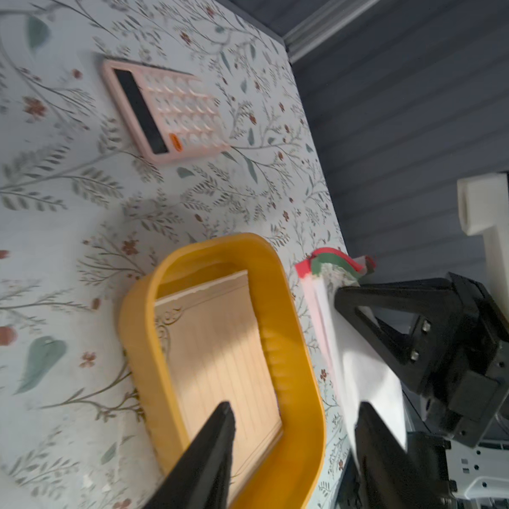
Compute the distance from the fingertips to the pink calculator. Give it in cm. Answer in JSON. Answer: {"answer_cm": 29.7}
